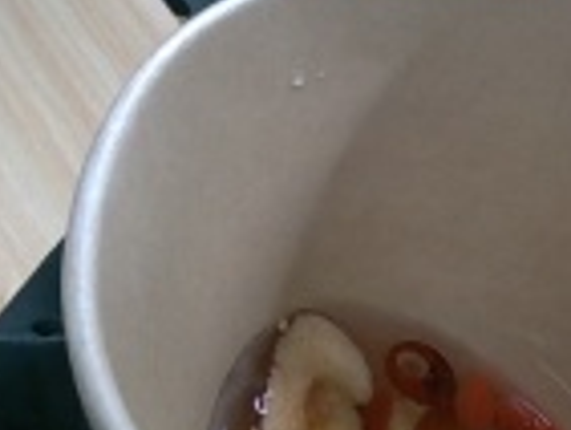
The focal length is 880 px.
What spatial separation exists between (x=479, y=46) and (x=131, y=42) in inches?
15.62

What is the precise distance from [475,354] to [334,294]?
0.95 inches

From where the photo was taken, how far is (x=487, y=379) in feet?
0.43

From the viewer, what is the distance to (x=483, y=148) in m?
0.11

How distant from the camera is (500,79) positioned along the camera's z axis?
0.340ft

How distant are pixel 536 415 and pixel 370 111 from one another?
53 millimetres

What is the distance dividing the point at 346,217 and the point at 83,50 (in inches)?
14.01

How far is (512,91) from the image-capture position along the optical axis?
0.10 metres

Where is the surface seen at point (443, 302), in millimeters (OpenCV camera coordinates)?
(24, 13, 132)

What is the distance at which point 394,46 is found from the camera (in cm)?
10.0

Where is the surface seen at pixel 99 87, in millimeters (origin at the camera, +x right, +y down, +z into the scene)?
(-89, -62, 434)

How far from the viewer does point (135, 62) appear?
0.46m

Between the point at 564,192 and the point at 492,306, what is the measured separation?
25 millimetres

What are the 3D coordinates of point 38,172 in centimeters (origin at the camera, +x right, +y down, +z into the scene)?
(-10.1, -1.8, 37.4)

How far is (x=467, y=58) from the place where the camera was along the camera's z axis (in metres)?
0.10

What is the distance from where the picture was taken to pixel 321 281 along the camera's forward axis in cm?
12.6

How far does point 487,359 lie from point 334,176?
0.134ft

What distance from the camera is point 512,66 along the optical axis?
0.10 m
